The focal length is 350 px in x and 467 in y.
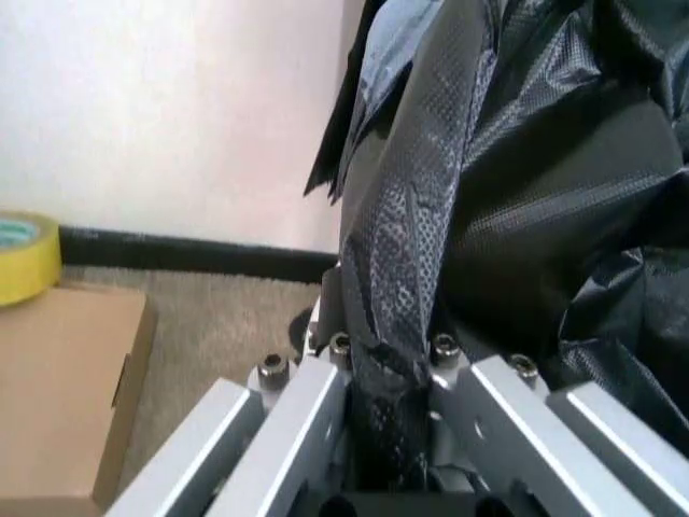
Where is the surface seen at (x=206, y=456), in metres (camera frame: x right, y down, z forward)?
(-0.026, 0.027, 0.065)

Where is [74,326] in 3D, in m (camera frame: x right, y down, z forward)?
(-0.306, 0.055, 0.396)

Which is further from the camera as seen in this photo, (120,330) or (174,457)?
(120,330)

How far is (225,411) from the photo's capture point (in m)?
0.074

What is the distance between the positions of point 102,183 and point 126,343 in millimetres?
162

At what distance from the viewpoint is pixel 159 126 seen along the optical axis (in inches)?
16.11

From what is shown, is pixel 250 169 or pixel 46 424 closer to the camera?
pixel 46 424

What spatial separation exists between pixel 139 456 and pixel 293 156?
12.69 inches

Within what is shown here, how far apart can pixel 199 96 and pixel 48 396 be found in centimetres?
28.3

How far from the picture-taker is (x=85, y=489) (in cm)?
32.1

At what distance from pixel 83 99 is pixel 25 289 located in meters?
0.173

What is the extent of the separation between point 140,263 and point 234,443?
0.521 meters

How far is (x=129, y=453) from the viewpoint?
394 millimetres

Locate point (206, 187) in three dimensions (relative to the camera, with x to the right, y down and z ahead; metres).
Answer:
(-0.181, -0.074, 0.463)

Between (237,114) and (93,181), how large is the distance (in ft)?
0.661

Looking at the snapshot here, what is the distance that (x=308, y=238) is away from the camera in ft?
1.761

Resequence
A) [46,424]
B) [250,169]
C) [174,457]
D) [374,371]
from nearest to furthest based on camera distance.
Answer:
[174,457]
[374,371]
[46,424]
[250,169]

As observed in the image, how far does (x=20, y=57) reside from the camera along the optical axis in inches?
13.97

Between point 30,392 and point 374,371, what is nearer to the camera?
point 374,371

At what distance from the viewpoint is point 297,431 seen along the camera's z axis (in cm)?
6.7

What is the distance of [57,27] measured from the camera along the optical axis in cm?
34.3

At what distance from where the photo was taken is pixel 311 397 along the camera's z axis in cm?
7.4

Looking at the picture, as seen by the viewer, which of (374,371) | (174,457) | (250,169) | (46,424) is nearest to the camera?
(174,457)
